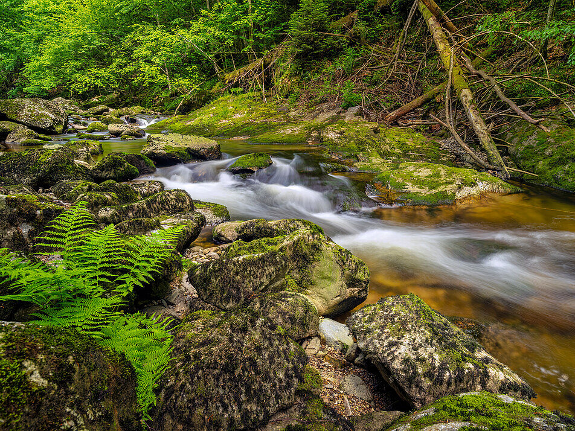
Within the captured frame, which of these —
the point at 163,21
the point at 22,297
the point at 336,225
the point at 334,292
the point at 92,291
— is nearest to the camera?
the point at 22,297

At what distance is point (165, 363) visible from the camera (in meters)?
1.73

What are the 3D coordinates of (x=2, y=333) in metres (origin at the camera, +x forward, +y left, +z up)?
(0.92, 0.95, -0.39)

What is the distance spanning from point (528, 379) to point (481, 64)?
12.9m

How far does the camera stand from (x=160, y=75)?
21.3 metres

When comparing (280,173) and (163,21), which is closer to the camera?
(280,173)

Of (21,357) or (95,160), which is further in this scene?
(95,160)

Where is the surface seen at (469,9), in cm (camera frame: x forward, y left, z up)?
(1302, -969, 1093)

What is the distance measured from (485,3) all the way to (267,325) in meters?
19.0

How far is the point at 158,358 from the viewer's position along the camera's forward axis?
1.61 meters

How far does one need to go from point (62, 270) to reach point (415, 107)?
1273cm

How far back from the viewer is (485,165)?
758 centimetres

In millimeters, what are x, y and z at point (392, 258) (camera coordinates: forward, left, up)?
(4821, -2045, -831)

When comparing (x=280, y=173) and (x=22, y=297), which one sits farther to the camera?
(x=280, y=173)

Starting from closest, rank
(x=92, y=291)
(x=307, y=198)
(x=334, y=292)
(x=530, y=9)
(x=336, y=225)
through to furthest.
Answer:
(x=92, y=291)
(x=334, y=292)
(x=336, y=225)
(x=307, y=198)
(x=530, y=9)

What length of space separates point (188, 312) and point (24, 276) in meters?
1.45

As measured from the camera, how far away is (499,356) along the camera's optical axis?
8.99 ft

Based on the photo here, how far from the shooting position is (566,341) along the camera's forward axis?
291cm

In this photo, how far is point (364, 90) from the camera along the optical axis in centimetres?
1251

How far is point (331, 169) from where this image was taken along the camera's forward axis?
8853 millimetres

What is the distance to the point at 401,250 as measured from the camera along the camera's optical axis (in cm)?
509

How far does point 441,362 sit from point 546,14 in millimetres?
13002

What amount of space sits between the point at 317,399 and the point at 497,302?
3.45 meters
